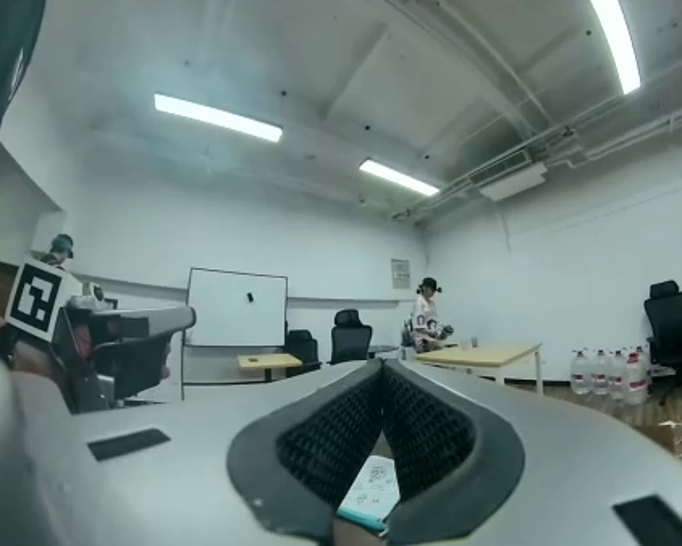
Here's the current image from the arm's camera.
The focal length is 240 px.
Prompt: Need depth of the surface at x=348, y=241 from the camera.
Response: Measured from the camera, the surface at x=348, y=241 is 4.203 m away.

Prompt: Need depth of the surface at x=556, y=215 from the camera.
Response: Measured from the camera, the surface at x=556, y=215 is 2.571 m away.

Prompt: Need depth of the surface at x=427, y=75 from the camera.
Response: Measured from the camera, the surface at x=427, y=75 is 1.992 m away.

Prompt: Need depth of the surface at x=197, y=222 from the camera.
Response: Measured from the camera, the surface at x=197, y=222 is 3.186 m away.

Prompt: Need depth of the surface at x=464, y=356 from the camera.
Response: Measured from the camera, the surface at x=464, y=356 is 2.131 m away.

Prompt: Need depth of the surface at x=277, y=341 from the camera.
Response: Measured from the camera, the surface at x=277, y=341 is 3.277 m away.

